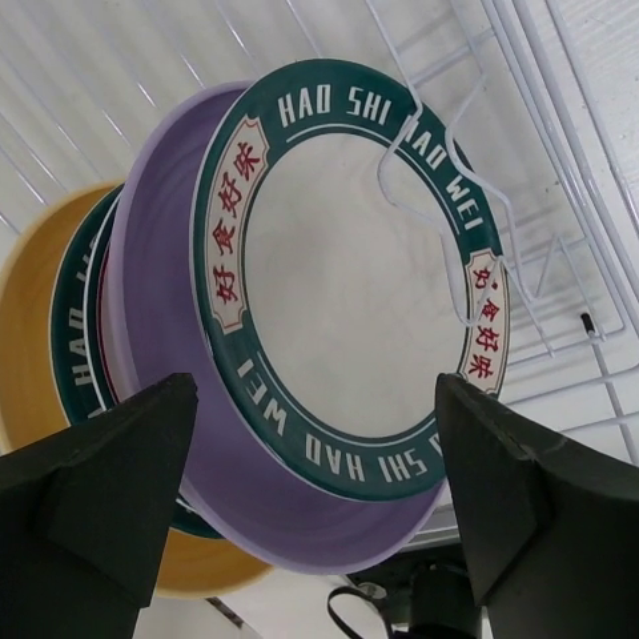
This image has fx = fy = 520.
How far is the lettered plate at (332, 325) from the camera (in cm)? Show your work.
Actual size ≈ 17.2 cm
Opposite edges: (288, 66), (411, 494)
Apparent size = √((411 - 288)² + (494 - 66)²) = 445 px
Depth = focal length · actual size / apparent size = 520 · 17.2 / 445 = 20.1 cm
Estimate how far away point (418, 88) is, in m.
0.258
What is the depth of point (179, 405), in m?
0.135
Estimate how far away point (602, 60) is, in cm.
23.3
